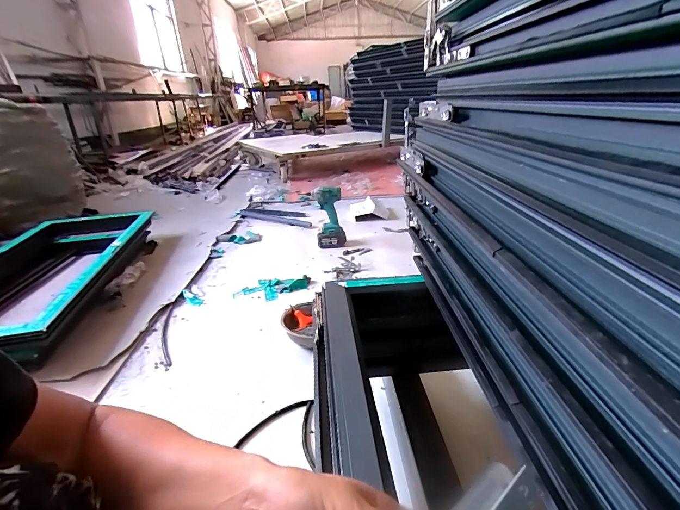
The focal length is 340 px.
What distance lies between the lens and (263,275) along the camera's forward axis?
129.3cm

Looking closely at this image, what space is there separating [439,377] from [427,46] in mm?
624

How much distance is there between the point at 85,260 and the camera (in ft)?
5.100

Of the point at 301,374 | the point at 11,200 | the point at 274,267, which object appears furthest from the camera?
the point at 11,200

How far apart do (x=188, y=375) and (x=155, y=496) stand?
2.306ft

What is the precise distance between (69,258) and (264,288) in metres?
1.039

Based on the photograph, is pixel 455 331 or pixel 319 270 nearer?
pixel 455 331

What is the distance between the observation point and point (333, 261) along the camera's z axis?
4.572 feet

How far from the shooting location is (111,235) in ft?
5.286

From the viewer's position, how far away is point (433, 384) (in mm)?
748

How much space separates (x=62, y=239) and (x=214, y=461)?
1.851 meters

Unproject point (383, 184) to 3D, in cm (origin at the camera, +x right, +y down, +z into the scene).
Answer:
(31.6, -51.6, 252.4)

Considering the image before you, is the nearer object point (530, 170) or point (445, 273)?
point (530, 170)

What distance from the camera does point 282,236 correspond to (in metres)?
1.664

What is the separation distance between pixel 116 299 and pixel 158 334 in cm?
26.3

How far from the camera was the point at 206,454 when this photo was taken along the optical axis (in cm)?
24.5

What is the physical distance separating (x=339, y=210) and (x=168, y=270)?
0.996 metres

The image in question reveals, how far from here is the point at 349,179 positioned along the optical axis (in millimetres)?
2523

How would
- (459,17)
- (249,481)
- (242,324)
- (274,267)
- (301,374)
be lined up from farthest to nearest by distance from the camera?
(274,267), (242,324), (301,374), (459,17), (249,481)

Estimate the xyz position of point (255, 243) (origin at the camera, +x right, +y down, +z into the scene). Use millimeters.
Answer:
(-392, -52, 1599)

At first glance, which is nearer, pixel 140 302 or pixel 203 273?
pixel 140 302

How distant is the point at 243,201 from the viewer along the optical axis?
2.330 meters

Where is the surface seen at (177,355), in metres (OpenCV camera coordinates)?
(-0.444, 0.274, 0.943)
